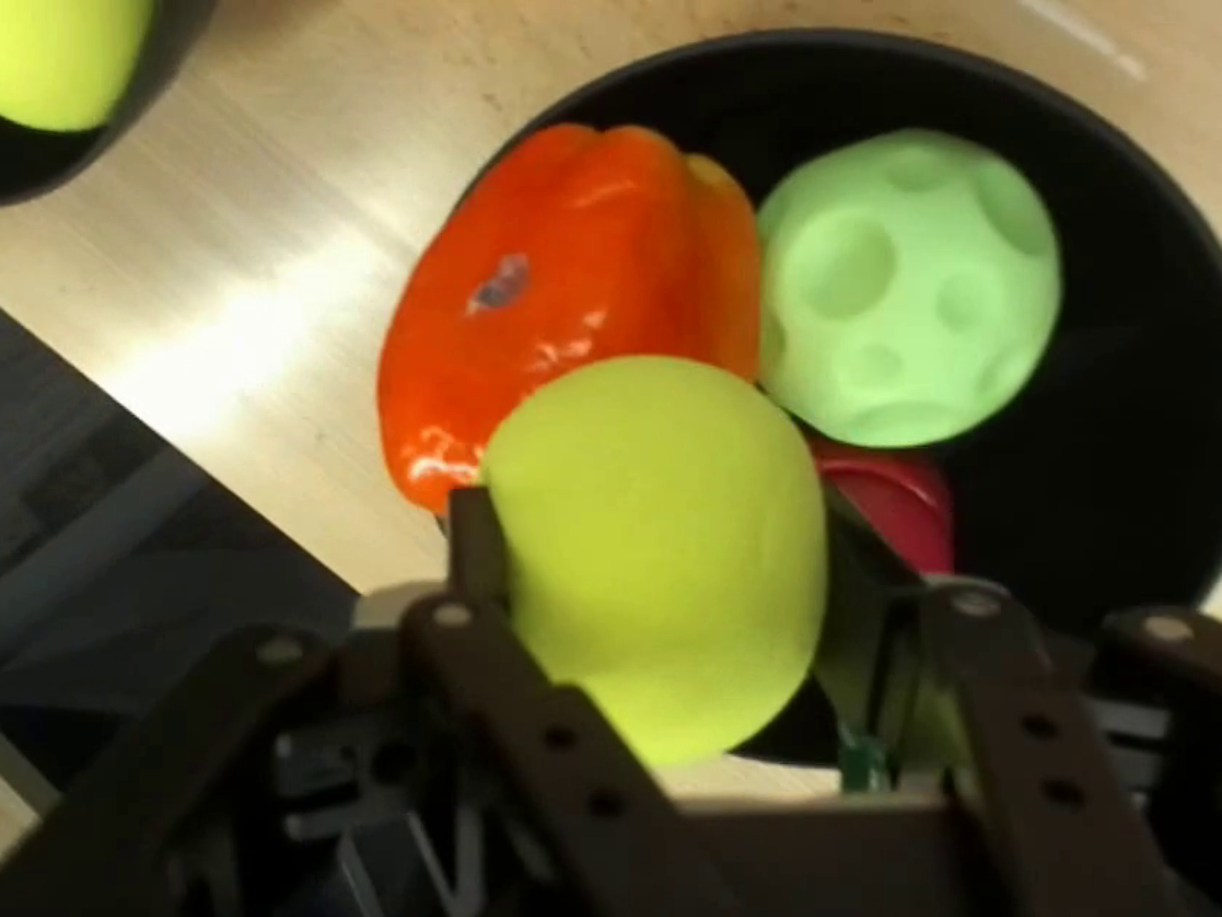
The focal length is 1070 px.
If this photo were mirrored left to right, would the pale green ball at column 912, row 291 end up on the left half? Yes.
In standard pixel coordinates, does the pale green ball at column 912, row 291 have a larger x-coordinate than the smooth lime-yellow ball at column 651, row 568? Yes.
